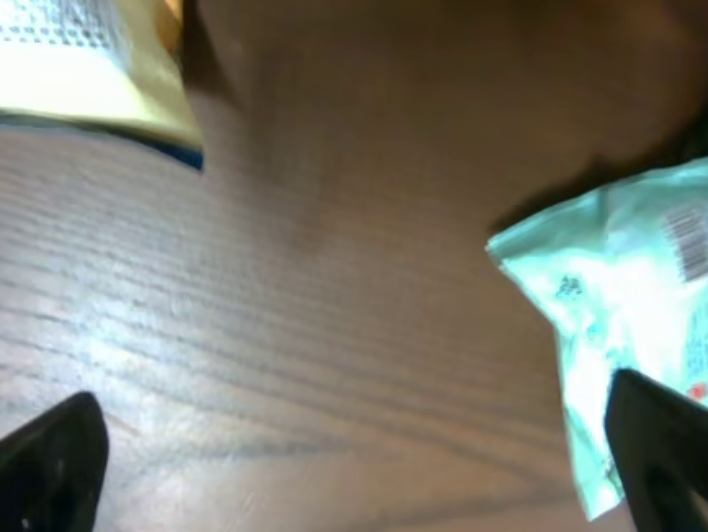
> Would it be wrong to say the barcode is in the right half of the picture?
No
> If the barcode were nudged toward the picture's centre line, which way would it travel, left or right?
Left
